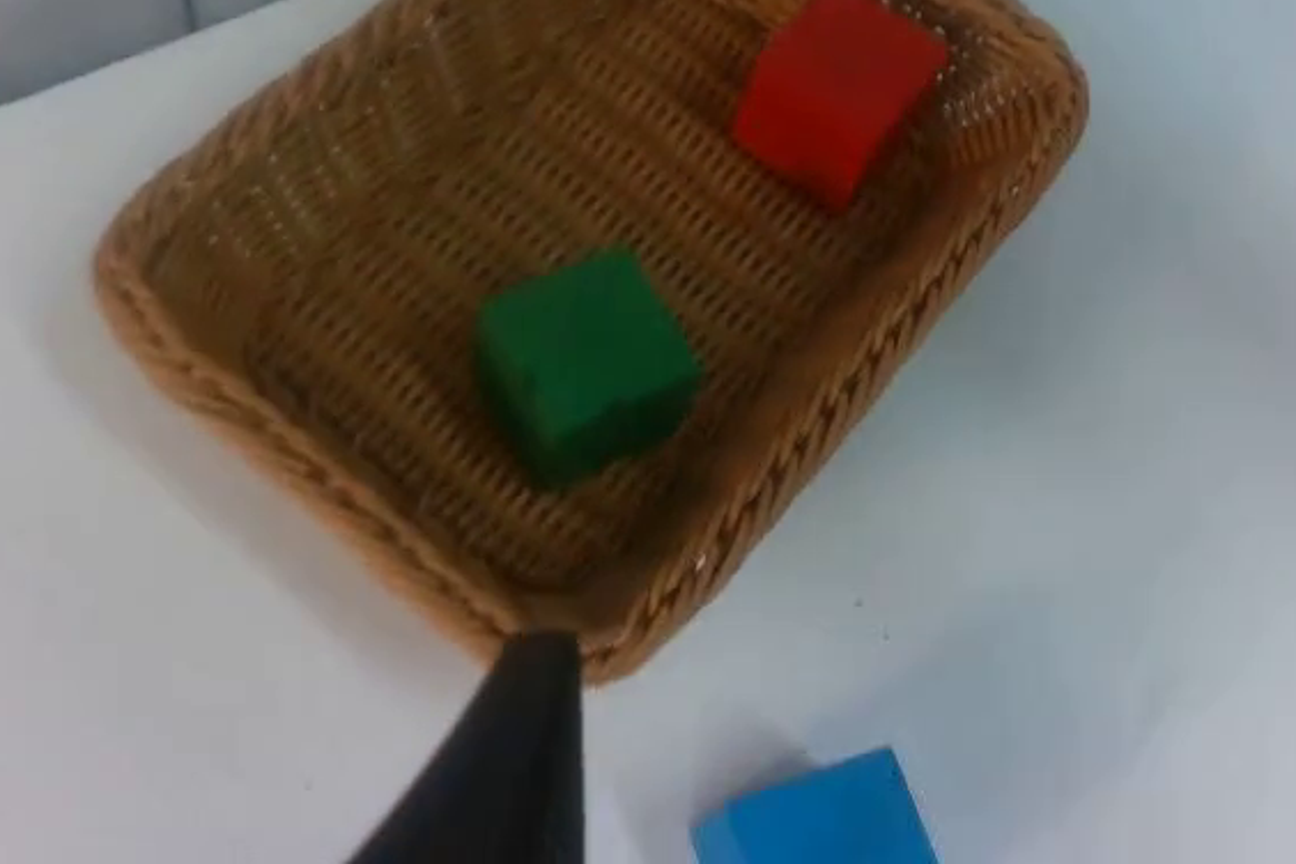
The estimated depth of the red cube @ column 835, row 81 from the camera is 46.2 centimetres.
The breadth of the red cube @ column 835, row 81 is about 5.0 centimetres.
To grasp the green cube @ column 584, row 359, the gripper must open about 6.3 centimetres.
